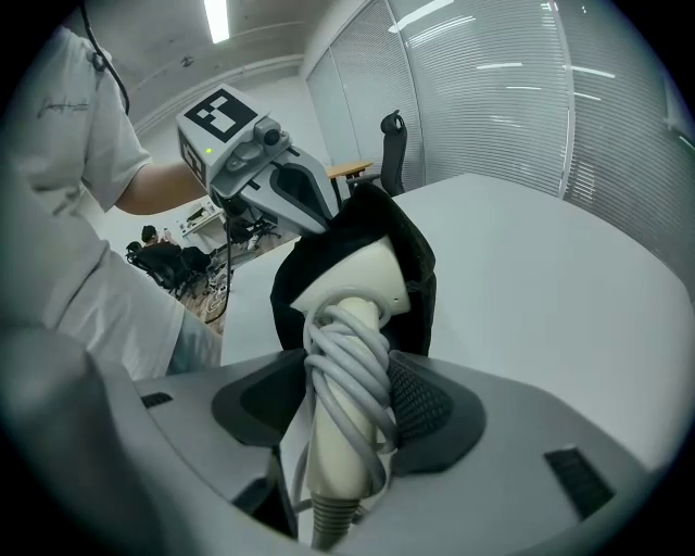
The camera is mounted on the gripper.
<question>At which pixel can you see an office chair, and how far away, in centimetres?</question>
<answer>391,136, 104cm</answer>
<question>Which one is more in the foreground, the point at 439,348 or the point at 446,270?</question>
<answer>The point at 439,348.</answer>
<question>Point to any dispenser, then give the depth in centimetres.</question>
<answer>Not in frame.</answer>
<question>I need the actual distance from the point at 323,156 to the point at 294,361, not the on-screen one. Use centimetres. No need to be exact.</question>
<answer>330cm.</answer>
